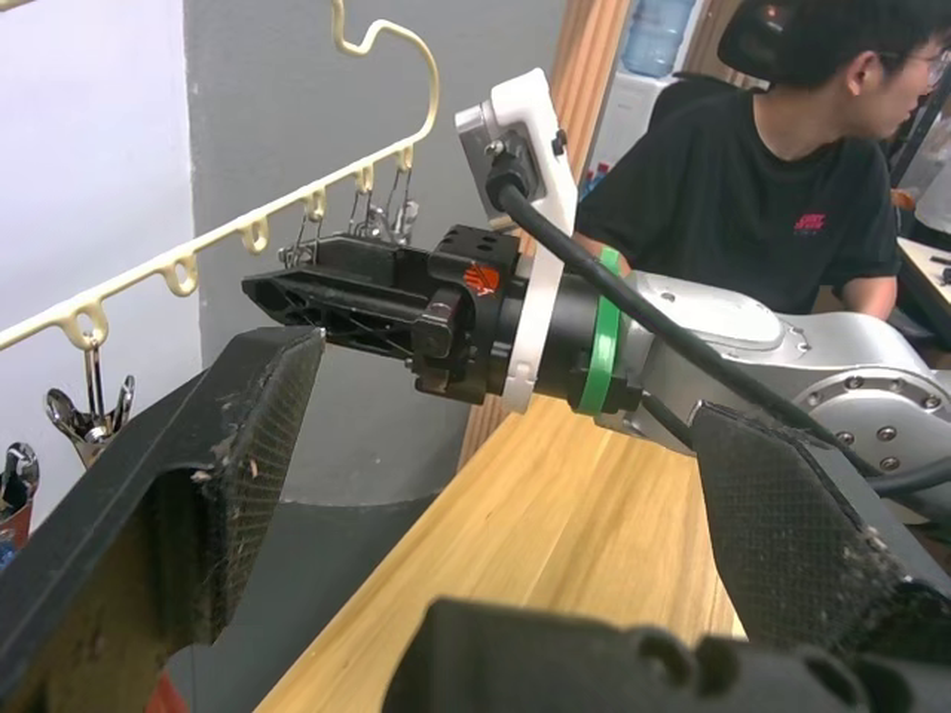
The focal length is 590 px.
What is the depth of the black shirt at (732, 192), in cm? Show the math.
Real size ≈ 46.6 cm
Edges: (622, 159), (895, 241)
Size in the image = √((895 - 622)² + (241 - 159)²) = 285 px
Depth = focal length × real size / size in the image = 590 × 46.6 / 285 = 96.5 cm
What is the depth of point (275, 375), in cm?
7.7
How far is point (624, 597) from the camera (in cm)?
40.6
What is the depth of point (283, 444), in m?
0.081
